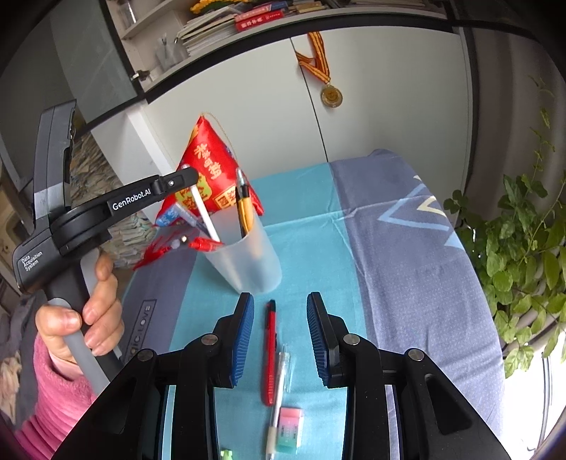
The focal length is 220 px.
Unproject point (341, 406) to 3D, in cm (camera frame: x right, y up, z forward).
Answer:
(5.5, -14.8, 15.0)

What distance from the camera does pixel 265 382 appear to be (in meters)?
0.19

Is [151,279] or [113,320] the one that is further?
[151,279]

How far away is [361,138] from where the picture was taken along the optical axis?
57.4 centimetres

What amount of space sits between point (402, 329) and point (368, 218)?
16.6 cm

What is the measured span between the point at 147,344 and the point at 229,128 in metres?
0.61

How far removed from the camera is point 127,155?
601mm

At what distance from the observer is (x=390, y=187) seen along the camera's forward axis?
324 mm

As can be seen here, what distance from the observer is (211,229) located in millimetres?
224

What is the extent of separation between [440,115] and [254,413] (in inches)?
32.01

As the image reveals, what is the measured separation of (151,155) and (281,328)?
2.318 feet

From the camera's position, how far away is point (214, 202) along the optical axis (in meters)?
0.35

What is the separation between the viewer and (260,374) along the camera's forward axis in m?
0.20

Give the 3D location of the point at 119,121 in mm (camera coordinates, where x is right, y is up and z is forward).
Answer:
(-544, 404, 499)

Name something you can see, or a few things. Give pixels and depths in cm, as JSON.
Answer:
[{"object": "blue-grey cloth", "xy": [406, 247], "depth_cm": 24.3}]

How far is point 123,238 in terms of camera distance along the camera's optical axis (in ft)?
3.71

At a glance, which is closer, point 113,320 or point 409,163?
point 113,320

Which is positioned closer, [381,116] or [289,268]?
[289,268]
